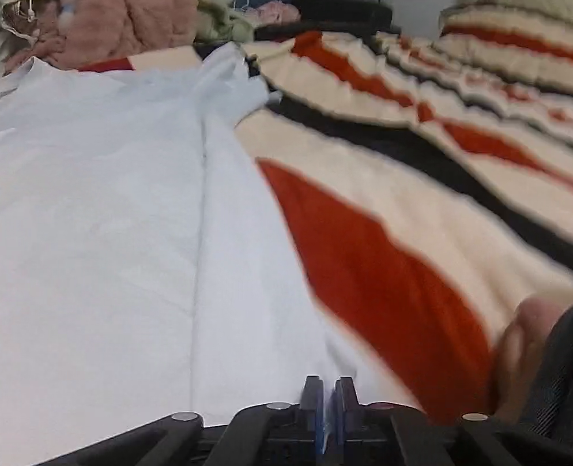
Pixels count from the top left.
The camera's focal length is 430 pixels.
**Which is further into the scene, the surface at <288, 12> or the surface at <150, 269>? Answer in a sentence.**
In this photo, of the surface at <288, 12> and the surface at <150, 269>, the more distant one is the surface at <288, 12>.

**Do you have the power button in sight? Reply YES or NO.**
NO.

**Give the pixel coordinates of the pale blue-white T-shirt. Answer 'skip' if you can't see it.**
<55, 240>

